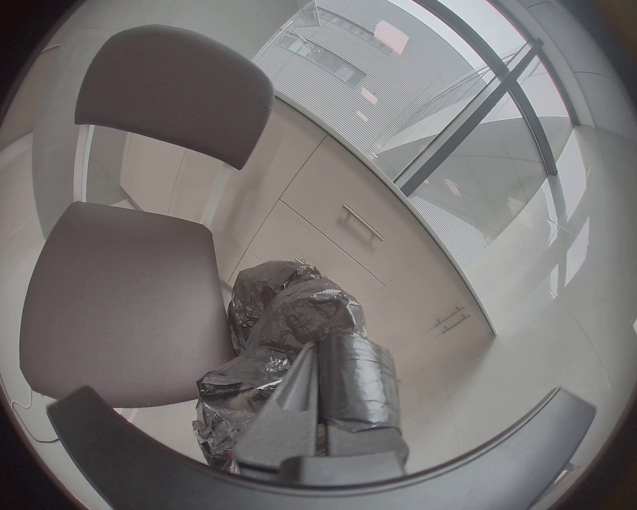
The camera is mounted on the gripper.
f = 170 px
- depth gap the spot at 283,248 vs the spot at 263,148: 15.0 cm
- proximity winner the spot at 164,236 vs the spot at 283,211: The spot at 164,236
- camera-to-spot at 205,367 distance: 19.6 cm
- depth reading for the spot at 421,158: 76.5 cm
- the spot at 170,325 camera range: 19.7 cm
- the spot at 205,367 to the spot at 164,236 dist: 26.7 cm
